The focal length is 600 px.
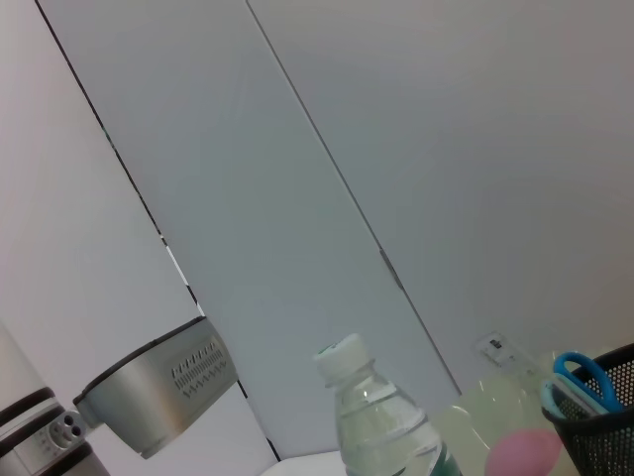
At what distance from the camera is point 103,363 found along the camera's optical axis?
0.833 metres

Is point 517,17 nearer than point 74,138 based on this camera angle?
Yes

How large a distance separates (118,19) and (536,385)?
0.695 m

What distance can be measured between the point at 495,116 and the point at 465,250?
13.1 cm

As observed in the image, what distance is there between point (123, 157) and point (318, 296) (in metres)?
0.415

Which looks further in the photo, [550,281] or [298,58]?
[298,58]

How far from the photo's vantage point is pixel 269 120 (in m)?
0.691

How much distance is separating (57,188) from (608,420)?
806 millimetres

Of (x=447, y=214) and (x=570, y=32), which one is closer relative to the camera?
(x=570, y=32)

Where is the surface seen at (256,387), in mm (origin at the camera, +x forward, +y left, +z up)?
(904, 102, -222)

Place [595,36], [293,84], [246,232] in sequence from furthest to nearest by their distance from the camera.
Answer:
[246,232] → [293,84] → [595,36]

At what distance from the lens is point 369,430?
34.1cm

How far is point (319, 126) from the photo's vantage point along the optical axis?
643 millimetres

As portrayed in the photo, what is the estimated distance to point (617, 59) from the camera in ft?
1.427

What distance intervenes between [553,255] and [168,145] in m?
0.548

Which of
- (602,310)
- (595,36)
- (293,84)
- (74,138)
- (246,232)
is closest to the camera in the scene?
(595,36)

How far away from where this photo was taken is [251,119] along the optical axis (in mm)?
711

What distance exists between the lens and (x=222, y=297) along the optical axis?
2.894 ft

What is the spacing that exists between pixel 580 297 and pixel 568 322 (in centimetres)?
2.9

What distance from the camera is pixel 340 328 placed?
2.398 ft

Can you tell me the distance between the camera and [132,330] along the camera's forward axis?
869mm

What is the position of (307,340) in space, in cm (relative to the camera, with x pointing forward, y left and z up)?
(78.2, 2.1, -13.2)

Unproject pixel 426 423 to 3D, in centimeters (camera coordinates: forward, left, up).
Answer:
(35.5, -6.0, -10.9)
